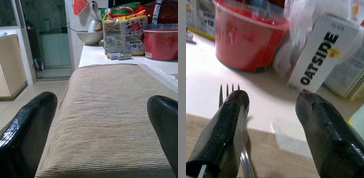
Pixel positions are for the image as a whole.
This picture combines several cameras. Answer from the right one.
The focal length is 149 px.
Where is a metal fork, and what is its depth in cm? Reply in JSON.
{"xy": [221, 98], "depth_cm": 18.0}
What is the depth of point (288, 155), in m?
0.14
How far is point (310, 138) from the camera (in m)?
0.08
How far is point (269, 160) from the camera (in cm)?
13.3
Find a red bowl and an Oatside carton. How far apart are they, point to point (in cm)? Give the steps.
Red bowl: pixel (247, 41), depth ≈ 21.3 cm
Oatside carton: pixel (320, 59), depth ≈ 19.7 cm
Difference across the image ≈ 10.2 cm
Depth difference = 21.3 - 19.7 = 1.6 cm
Distance = sqrt(difference across the image^2 + depth difference^2) = sqrt(10.2^2 + 1.6^2) = 10.3 cm
